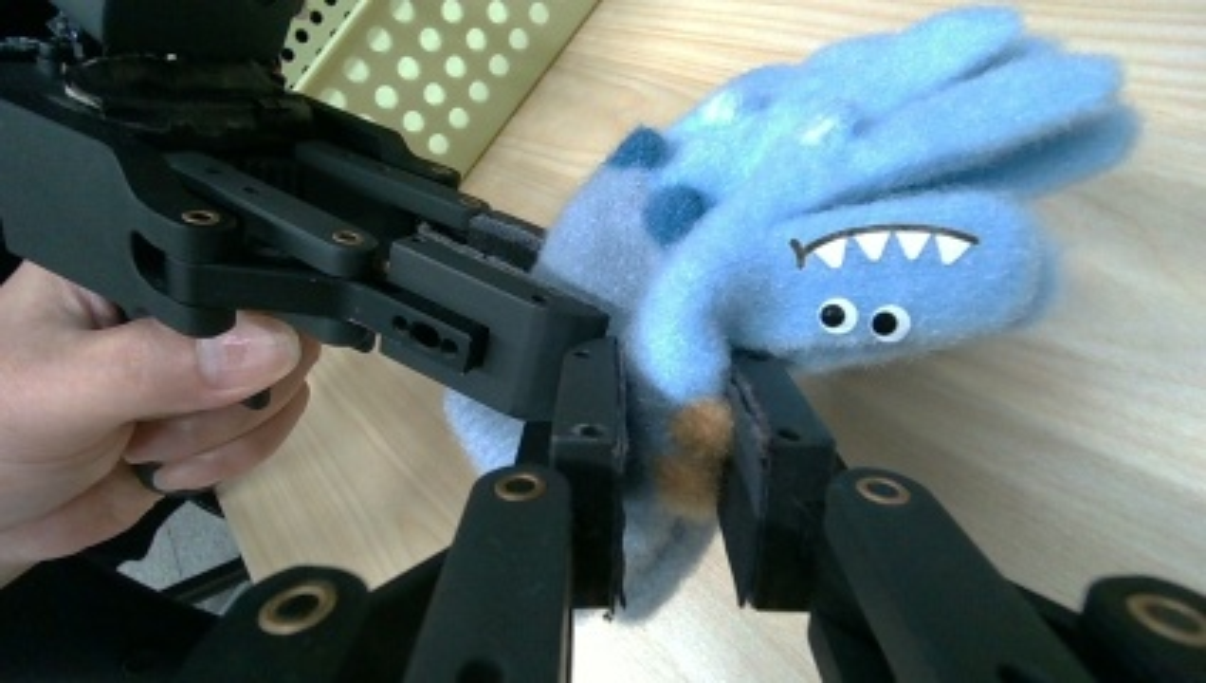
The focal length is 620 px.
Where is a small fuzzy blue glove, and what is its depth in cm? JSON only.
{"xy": [800, 229], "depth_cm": 8.4}
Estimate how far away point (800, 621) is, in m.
0.145
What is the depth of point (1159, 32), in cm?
15.4
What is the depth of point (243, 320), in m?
0.128
